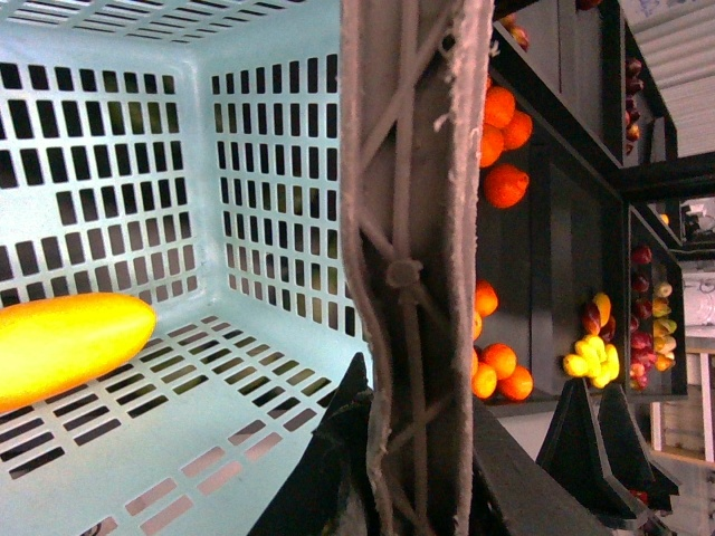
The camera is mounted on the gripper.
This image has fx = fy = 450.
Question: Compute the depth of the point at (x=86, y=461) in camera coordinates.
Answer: 23.0 centimetres.

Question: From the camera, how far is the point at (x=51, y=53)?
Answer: 24.9 centimetres.

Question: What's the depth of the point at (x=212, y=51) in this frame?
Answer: 29.6 centimetres.

